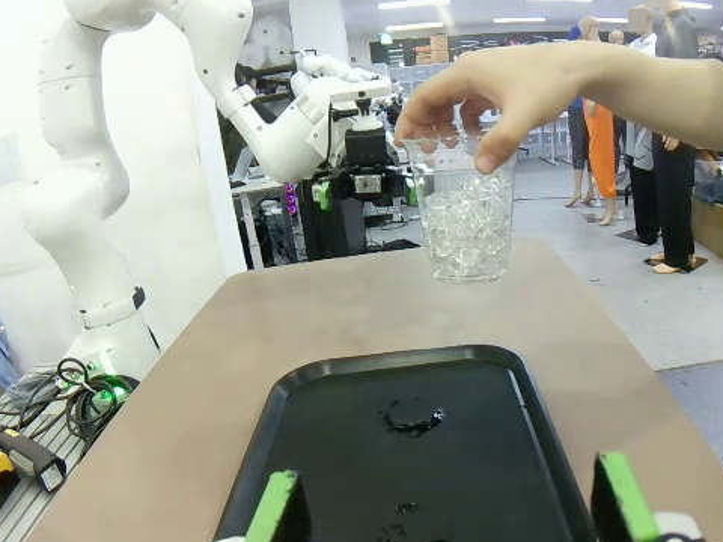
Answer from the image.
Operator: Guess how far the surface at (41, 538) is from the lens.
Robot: 14.6 inches from the camera.
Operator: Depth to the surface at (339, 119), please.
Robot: I'd estimate 25.8 inches.
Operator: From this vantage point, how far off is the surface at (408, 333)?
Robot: It's roughly 25.2 inches from the lens.
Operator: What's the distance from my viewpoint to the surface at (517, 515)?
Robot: Roughly 13.1 inches.
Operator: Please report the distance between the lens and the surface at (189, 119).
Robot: 72.0 inches, roughly.
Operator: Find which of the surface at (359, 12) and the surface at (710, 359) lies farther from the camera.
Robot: The surface at (359, 12), it's more distant.
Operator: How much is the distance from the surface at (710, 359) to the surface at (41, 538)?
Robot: Close to 93.9 inches.
